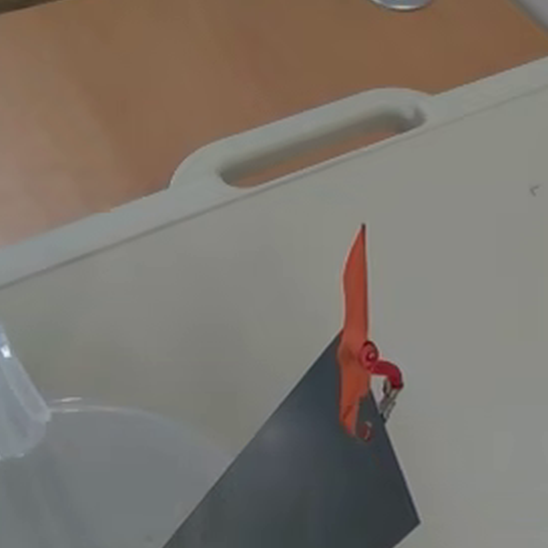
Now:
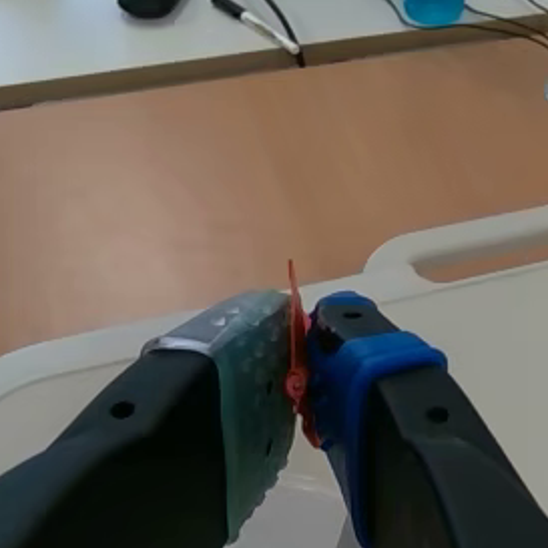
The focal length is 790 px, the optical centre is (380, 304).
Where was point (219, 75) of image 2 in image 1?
[11, 7]
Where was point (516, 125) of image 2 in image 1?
[337, 24]
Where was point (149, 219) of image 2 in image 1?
out of view
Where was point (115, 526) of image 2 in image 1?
on the gripper
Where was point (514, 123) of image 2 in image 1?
[335, 22]
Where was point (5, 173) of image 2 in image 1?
out of view
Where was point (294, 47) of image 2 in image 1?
out of view
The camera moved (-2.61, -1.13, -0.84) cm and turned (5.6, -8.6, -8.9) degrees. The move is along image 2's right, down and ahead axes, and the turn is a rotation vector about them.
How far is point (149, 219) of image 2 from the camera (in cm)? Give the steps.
In image 1: out of view, so can't triangulate
Depth by eye ~ 66.3 cm
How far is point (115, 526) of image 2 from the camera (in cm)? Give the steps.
In image 1: it moves with the camera, so can't triangulate
Depth by eye ~ 8.0 cm
